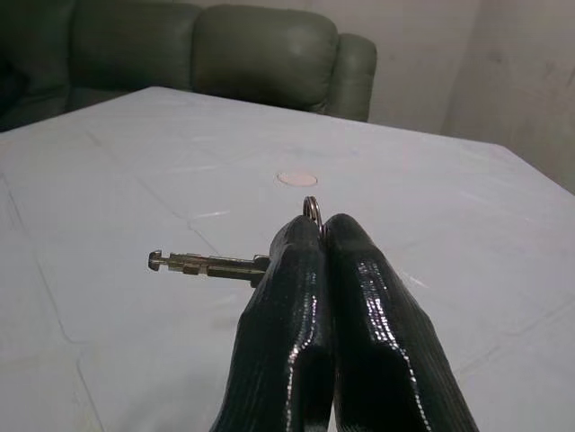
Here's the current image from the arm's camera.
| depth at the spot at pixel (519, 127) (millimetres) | 969 |
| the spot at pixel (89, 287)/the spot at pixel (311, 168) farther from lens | spot at pixel (311, 168) |
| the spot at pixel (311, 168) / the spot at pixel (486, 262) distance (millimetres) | 235 |
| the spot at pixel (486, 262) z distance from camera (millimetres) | 311 |
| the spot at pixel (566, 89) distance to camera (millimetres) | 815 |
